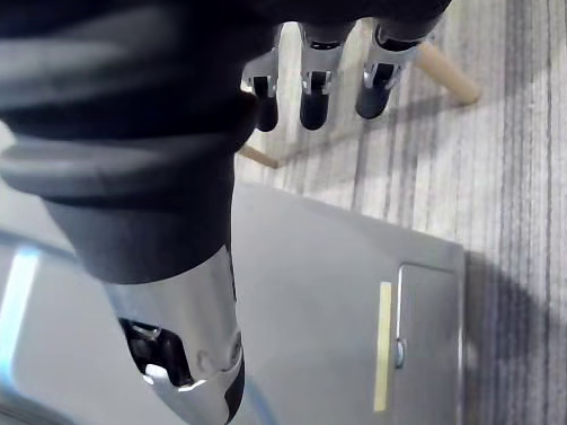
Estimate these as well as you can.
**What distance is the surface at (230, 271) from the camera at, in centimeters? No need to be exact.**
It's about 7cm away.

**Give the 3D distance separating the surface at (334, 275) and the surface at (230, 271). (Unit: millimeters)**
Just about 170mm.

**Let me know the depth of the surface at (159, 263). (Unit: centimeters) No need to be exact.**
Close to 5cm.

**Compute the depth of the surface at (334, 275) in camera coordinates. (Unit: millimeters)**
Maybe 231mm.

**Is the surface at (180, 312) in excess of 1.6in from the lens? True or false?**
True

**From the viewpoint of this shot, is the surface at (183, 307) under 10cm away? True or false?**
True

